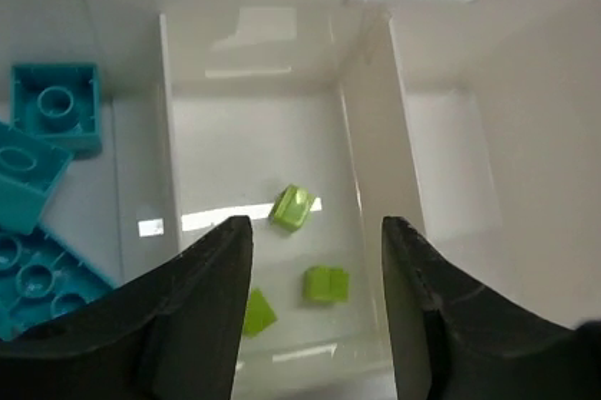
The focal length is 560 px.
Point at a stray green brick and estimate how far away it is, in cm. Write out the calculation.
Position in the image: (324, 281)
Opposite edges: (304, 283), (347, 283)
Size in pixels = 347 − 304 = 43 px
True size ≈ 1.8 cm
Distance = focal length × true size ÷ size in pixels = 560 × 1.8 ÷ 43 = 23.4 cm
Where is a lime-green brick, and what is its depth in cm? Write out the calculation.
Position in the image: (293, 205)
Opposite edges: (282, 227), (302, 187)
Size in pixels = √((302 − 282)² + (227 − 187)²) = 45 px
True size ≈ 1.9 cm
Distance = focal length × true size ÷ size in pixels = 560 × 1.9 ÷ 45 = 23.6 cm
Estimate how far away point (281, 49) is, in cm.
23.6
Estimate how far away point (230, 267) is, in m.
0.12
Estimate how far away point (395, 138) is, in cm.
22.1
